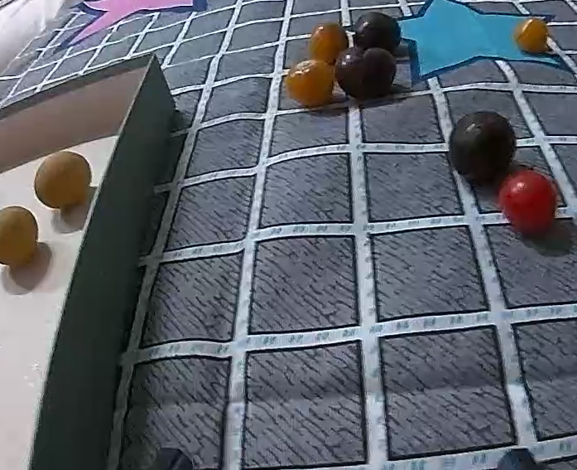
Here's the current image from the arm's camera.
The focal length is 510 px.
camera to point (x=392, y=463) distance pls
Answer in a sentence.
I'd estimate 0.116 m.

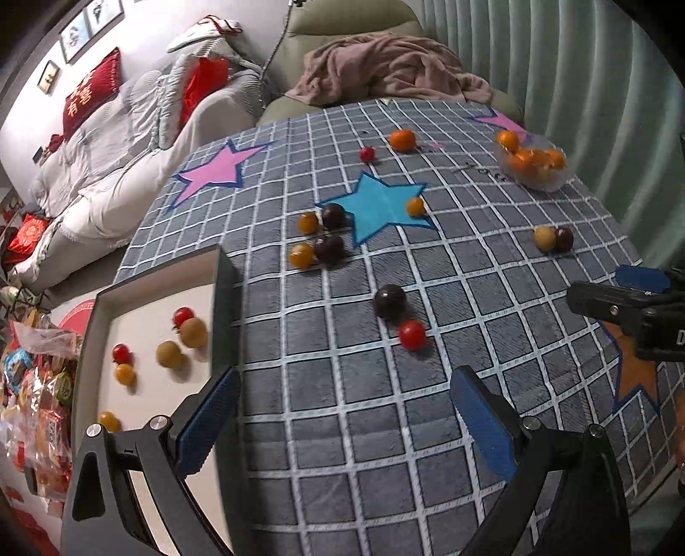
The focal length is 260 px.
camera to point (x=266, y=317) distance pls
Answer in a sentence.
I'd estimate 0.216 m.

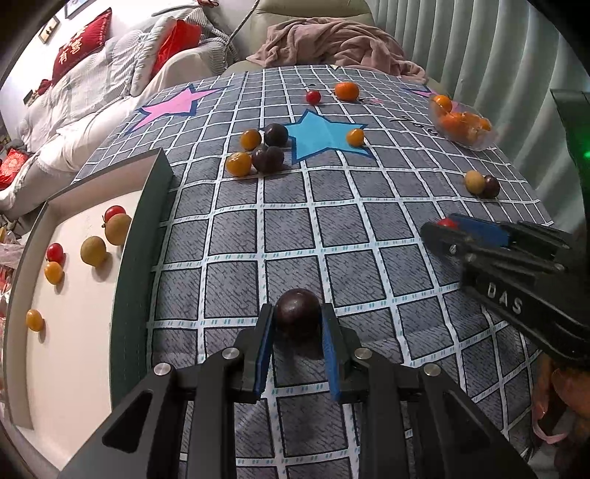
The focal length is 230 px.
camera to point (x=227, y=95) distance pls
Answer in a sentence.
I'd estimate 0.324 m.

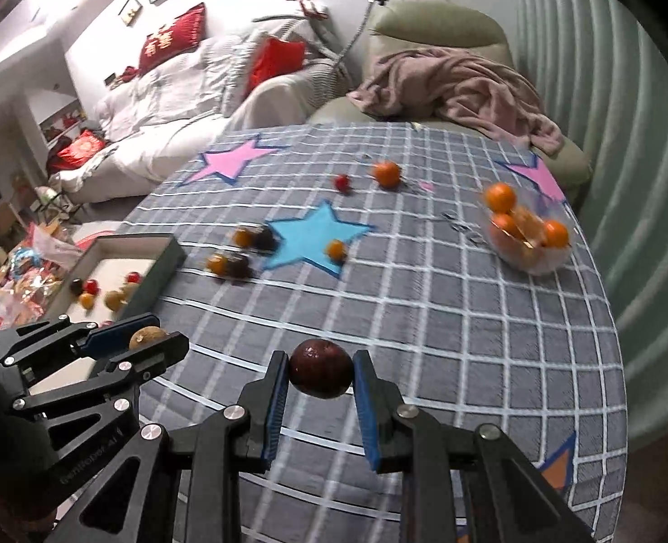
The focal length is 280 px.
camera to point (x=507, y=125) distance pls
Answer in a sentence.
I'd estimate 0.644 m.

